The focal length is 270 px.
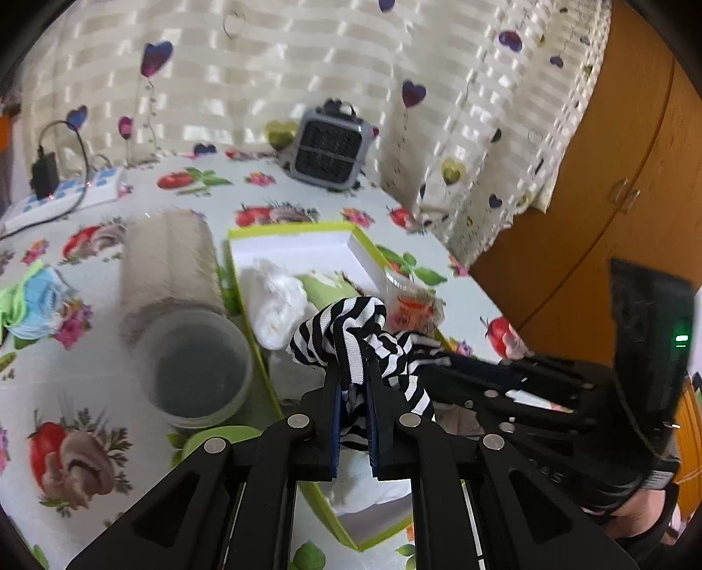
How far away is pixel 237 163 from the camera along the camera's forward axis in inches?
16.63

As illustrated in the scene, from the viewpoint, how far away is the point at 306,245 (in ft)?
0.979

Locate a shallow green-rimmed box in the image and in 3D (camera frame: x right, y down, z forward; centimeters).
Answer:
[281,230], at (-7.3, -7.1, 27.1)

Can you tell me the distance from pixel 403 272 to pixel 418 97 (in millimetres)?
403

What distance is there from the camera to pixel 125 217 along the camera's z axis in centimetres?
24.9

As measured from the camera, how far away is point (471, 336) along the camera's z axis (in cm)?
29.6

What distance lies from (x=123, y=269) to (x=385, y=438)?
0.206m

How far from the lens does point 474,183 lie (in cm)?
79.1

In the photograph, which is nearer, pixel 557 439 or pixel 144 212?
pixel 557 439

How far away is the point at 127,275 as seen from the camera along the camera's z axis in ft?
0.465

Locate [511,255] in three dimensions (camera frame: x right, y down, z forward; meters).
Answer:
(0.596, -0.156, 0.863)

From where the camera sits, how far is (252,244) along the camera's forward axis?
0.853 feet

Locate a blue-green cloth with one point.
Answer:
(30, 298)

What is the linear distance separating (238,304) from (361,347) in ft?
0.495

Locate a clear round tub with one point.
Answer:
[197,364]

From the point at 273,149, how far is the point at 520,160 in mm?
697

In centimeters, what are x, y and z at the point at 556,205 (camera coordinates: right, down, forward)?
(70.8, -31.9, 69.0)

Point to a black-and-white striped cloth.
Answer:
[342,333]

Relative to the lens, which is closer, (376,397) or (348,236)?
(376,397)

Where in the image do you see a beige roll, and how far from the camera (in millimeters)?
[169,258], 153 millimeters

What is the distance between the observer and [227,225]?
296 mm

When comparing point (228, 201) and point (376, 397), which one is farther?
point (228, 201)
